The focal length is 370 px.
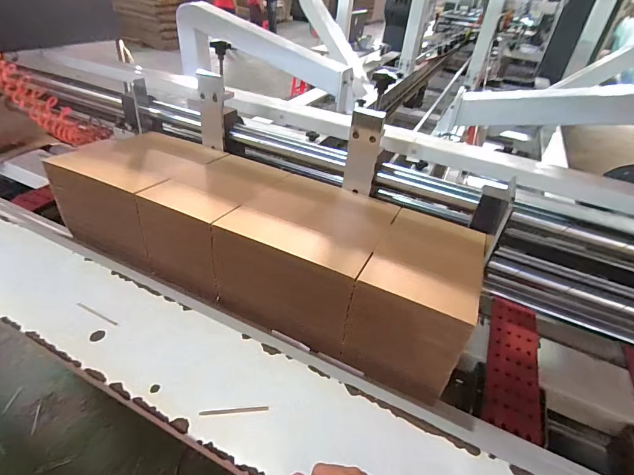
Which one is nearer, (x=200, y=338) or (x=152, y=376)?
(x=152, y=376)

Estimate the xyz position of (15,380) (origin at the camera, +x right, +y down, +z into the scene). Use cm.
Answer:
(-120.5, 57.2, 146.8)

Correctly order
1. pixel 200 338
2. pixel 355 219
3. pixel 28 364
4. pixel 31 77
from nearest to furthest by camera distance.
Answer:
pixel 200 338, pixel 355 219, pixel 31 77, pixel 28 364

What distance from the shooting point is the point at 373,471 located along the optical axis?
0.56 meters

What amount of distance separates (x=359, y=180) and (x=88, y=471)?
1.32 meters

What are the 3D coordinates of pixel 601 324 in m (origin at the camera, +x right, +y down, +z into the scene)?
(0.843, 0.259, 1.099)

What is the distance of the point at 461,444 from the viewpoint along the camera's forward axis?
595 millimetres

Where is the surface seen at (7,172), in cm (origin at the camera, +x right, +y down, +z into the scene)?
(-131.3, -27.6, 153.4)

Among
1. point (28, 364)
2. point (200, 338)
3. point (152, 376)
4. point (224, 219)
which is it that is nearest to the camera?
point (152, 376)

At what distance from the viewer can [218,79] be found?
1.02 metres

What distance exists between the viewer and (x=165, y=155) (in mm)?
1014

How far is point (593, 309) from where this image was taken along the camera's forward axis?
111.3cm

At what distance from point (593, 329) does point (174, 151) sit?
135.8 cm

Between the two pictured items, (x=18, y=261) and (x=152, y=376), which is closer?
(x=152, y=376)

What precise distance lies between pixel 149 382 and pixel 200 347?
9.8cm

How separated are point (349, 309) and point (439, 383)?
216mm

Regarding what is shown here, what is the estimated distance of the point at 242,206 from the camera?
2.774ft

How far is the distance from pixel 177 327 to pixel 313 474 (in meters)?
0.37

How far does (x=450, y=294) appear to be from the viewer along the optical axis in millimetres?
681

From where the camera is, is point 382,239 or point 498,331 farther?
point 498,331

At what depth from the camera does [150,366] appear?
0.64 metres

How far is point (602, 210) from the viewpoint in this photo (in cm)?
180.4

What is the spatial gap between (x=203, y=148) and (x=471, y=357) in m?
0.94
